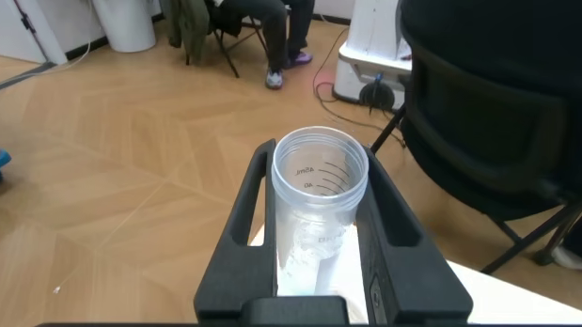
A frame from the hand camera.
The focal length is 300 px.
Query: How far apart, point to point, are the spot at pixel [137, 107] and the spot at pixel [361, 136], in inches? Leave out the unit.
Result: 51.1
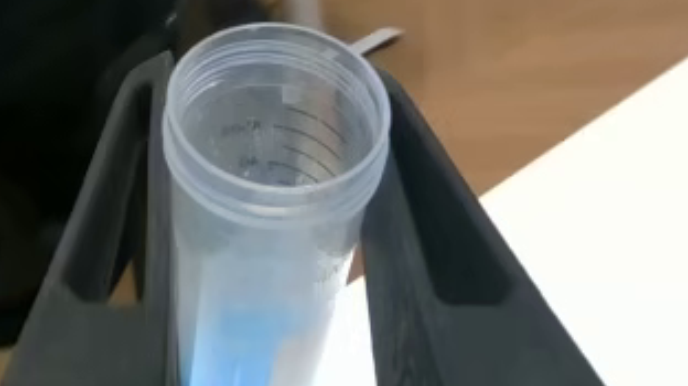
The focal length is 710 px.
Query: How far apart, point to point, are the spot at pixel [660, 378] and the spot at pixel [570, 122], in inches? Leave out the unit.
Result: 54.2
